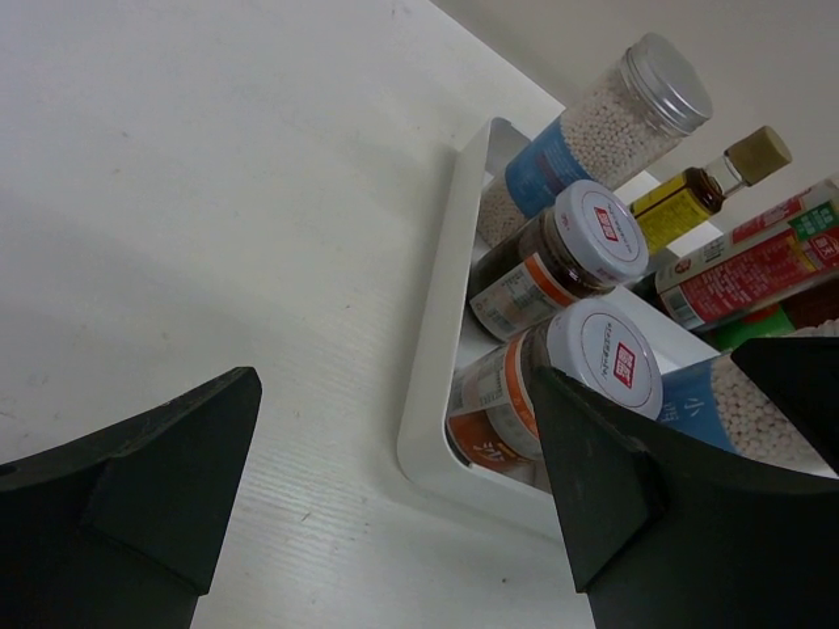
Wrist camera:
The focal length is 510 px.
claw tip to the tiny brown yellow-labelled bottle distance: 29.0 centimeters
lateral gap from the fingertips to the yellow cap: 22.1 centimeters to the right
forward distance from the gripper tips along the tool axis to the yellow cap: 19.4 centimeters
